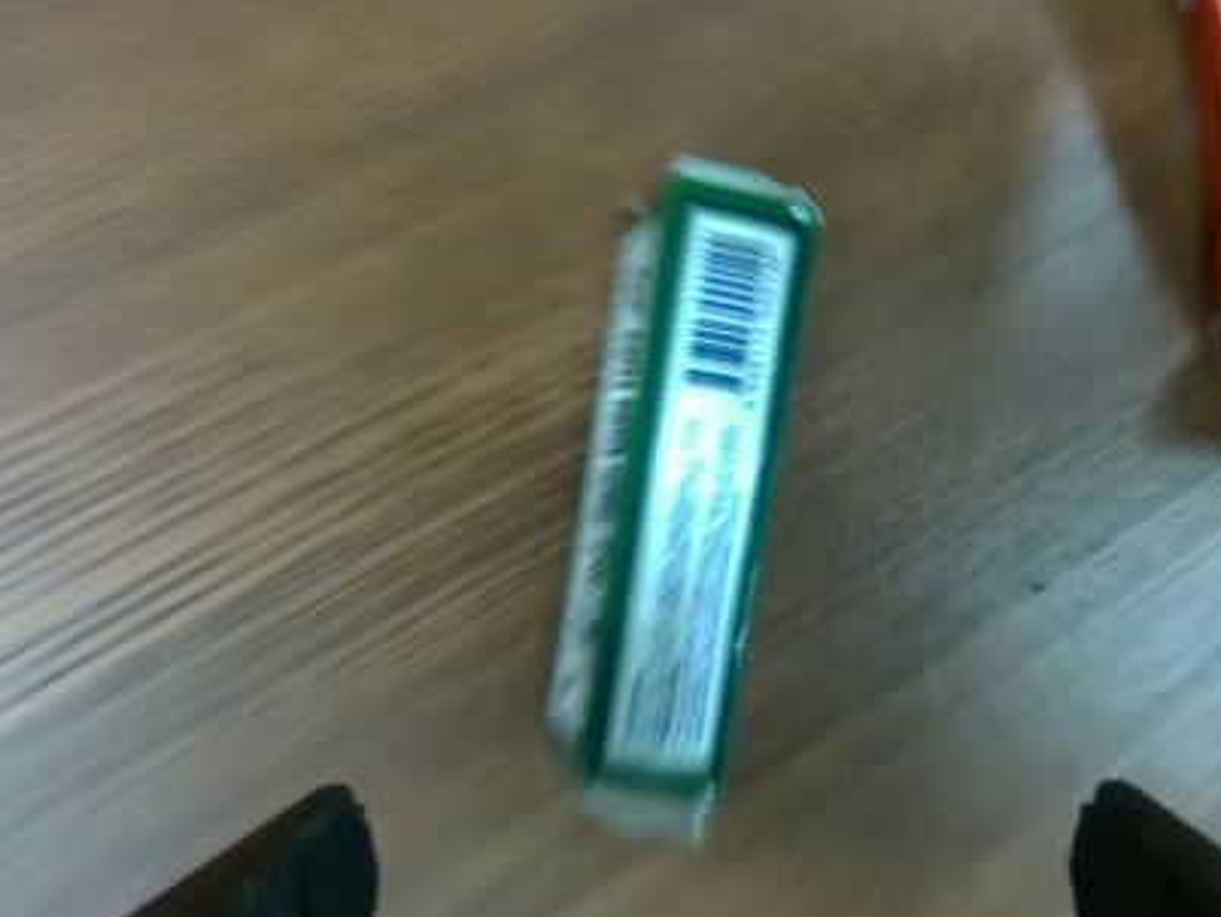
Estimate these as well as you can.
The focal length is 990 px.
What's your best estimate of how long the white printed label @ column 739, row 253 is (mm)?
86 mm end to end.

How far into the scene is the white printed label @ column 739, row 253, counting from the camera (mm)?
Around 150 mm.

I'm about to grab the white printed label @ column 739, row 253. How wide is it (mm)?
Just about 17 mm.

